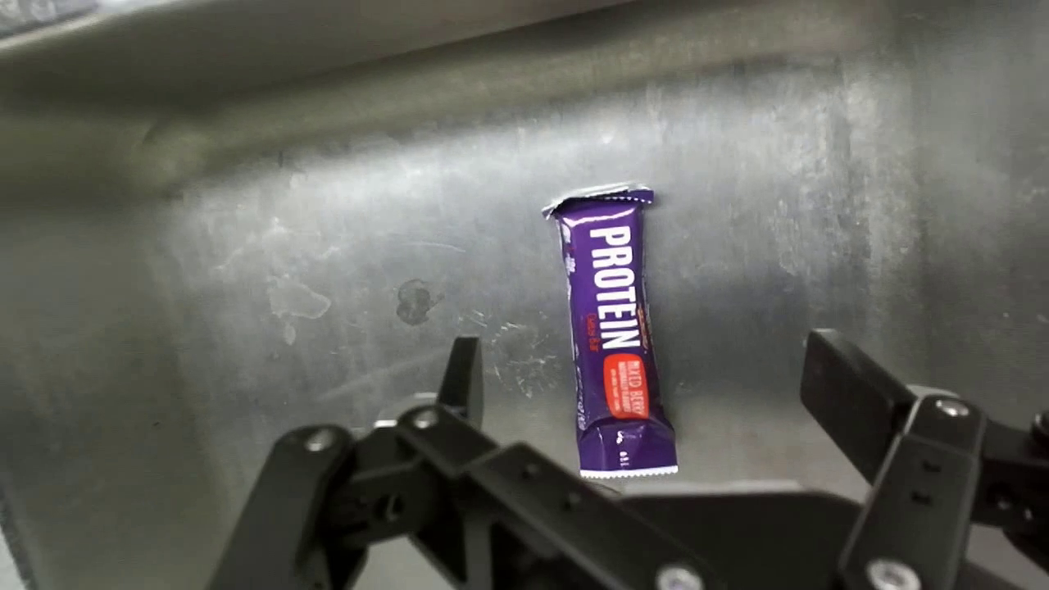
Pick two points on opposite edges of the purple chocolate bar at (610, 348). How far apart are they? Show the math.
True size ~ 14.0 cm
Edges: (597, 187), (622, 476)
Size in pixels = sqrt((622 - 597)**2 + (476 - 187)**2) = 290 px
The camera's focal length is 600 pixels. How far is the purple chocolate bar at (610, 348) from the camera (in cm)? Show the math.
Depth = focal length * true size / size in pixels = 600 * 14.0 / 290 = 29.0 cm
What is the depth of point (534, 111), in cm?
27.5
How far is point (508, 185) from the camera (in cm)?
28.6
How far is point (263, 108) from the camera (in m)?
0.29
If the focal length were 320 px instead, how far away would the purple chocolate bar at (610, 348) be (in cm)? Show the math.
Depth = focal length * true size / size in pixels = 320 * 14.0 / 290 = 15.4 cm
